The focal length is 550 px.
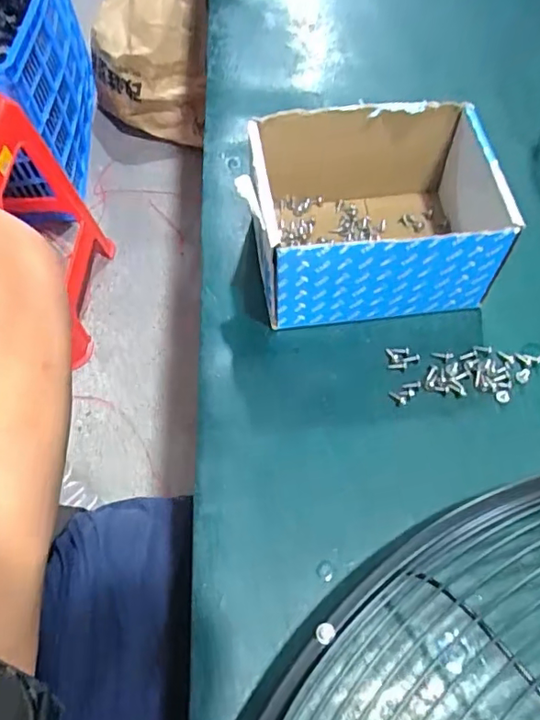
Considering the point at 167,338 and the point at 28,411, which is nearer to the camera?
the point at 28,411

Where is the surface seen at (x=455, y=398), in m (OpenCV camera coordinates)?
(0.103, 0.021, 0.310)

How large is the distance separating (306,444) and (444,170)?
0.198m

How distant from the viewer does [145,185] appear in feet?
4.556

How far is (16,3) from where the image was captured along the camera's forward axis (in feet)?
4.417

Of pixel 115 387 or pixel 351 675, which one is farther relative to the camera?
pixel 115 387

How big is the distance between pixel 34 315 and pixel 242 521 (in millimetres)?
141

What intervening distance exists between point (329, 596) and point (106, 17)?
1.501 meters

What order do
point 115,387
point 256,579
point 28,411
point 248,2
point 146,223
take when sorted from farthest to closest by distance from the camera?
point 146,223, point 115,387, point 248,2, point 256,579, point 28,411

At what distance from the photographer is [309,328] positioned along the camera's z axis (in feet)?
1.099

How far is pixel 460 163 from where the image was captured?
0.335 m

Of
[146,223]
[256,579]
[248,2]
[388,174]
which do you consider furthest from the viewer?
[146,223]

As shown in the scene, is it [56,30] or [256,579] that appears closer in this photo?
[256,579]

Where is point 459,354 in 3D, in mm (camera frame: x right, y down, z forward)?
(109, -3, 320)

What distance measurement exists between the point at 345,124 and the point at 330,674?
29.3 centimetres

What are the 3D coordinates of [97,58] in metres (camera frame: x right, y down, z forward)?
(-0.401, -0.703, 1.292)

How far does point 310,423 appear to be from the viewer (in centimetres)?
30.5

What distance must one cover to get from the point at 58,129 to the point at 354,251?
3.982 ft

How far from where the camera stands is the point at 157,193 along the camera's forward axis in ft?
4.488

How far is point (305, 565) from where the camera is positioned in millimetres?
271

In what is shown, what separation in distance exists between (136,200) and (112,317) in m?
0.341

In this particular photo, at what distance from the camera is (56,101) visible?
124.3 centimetres

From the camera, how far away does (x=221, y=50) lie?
469mm
